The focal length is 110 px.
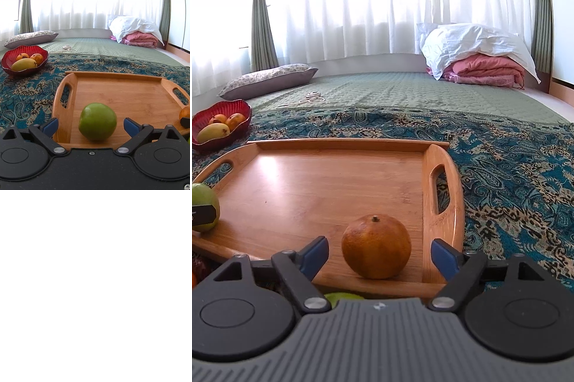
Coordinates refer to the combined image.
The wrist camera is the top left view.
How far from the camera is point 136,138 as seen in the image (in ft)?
0.245

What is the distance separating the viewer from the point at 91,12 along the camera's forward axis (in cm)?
125.8

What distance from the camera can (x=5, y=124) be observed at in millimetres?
173

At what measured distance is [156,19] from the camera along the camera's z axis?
1.279 m

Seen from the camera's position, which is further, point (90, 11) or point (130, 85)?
point (90, 11)

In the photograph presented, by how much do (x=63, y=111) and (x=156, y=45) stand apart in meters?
1.560

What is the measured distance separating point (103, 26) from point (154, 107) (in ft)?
5.075

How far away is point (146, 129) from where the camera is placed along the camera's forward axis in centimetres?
8.8

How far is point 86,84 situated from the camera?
1.018 feet

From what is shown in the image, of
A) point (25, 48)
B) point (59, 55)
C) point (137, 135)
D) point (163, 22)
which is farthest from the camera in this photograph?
point (163, 22)

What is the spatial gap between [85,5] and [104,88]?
156.0cm

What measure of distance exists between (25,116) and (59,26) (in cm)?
160.8

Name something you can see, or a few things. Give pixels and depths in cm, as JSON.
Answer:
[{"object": "green fruit", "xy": [97, 123], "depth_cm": 13.4}, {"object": "wooden tray", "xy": [128, 93], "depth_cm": 28.8}]

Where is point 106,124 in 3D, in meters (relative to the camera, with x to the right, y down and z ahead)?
(0.015, 0.038, 0.136)

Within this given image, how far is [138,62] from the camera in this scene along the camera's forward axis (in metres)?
0.563

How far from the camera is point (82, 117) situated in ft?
0.474

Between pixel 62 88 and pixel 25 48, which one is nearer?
pixel 62 88

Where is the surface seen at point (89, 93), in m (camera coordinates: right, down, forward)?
(-0.014, -0.005, 0.278)
